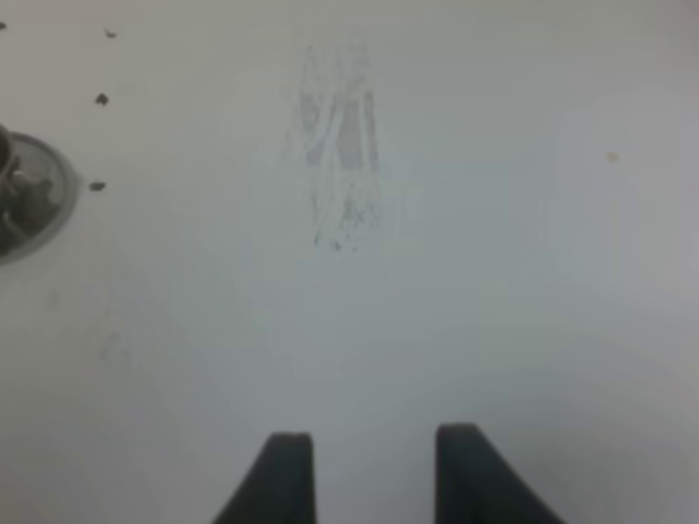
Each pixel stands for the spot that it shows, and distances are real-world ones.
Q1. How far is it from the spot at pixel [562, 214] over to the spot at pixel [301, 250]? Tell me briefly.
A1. About 144 millimeters.

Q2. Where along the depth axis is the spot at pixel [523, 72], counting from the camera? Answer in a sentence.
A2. That's 510 millimeters.

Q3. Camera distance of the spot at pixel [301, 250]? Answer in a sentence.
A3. I'd estimate 430 millimeters.

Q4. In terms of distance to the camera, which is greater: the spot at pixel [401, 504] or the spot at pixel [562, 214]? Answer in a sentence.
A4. The spot at pixel [562, 214] is the more distant one.

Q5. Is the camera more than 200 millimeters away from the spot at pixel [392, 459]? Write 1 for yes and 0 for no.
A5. 1

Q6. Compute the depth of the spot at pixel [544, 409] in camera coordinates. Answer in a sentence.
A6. I'd say 376 millimeters.

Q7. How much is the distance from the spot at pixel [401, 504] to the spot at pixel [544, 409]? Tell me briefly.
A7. Just about 81 millimeters.

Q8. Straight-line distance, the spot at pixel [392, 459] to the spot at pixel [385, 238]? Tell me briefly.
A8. 125 millimeters or so.

